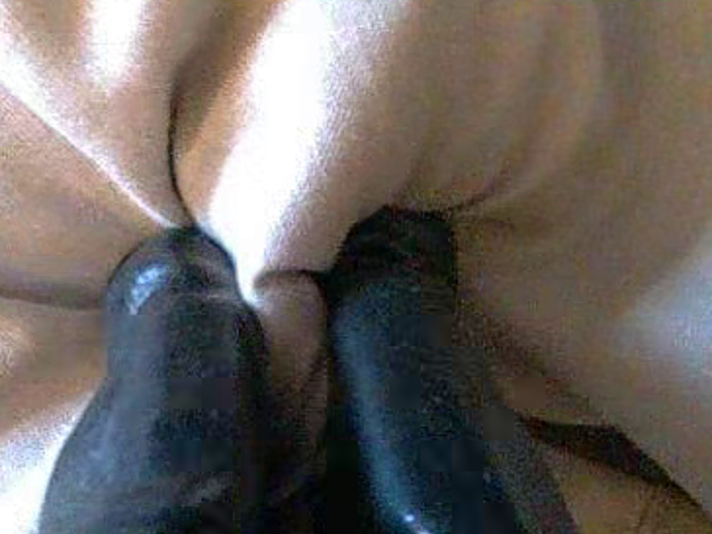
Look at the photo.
- What's the z-distance of the point at <525, 87> from the camera in cm?
- Depth: 7.4 centimeters.
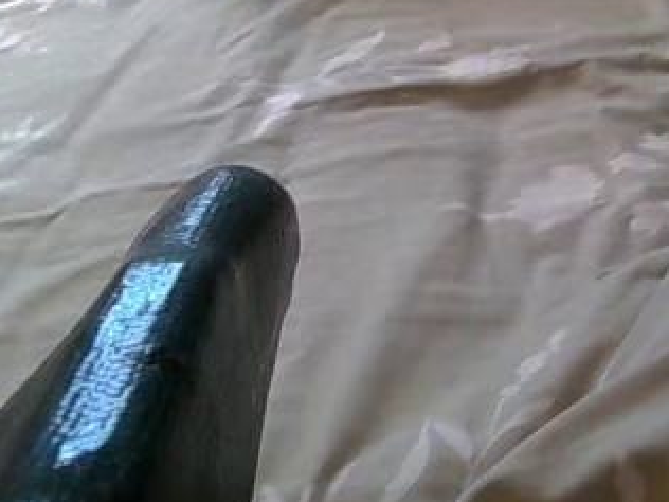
- What's the z-distance of the point at <380, 306> from the camera in cm?
- Depth: 47.7 centimeters.
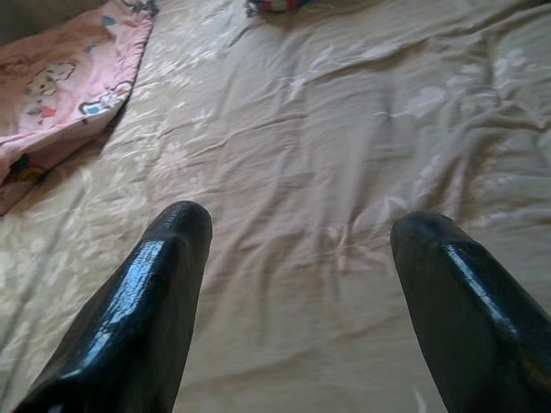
- What's the z-distance of the point at <336, 122> from the camera in cm?
- Depth: 54.0 centimeters.
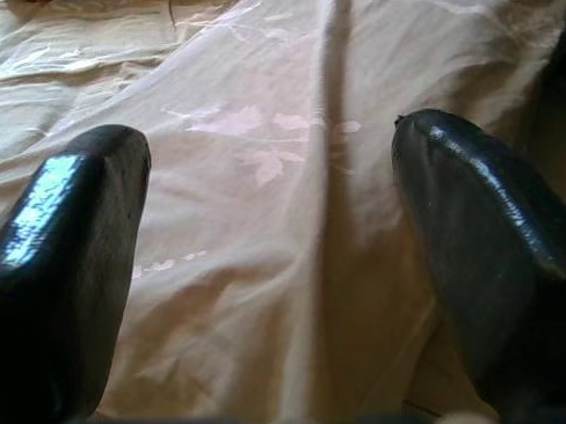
- What's the z-distance of the point at <481, 109> from the camera in cm?
- Depth: 36.3 centimeters.
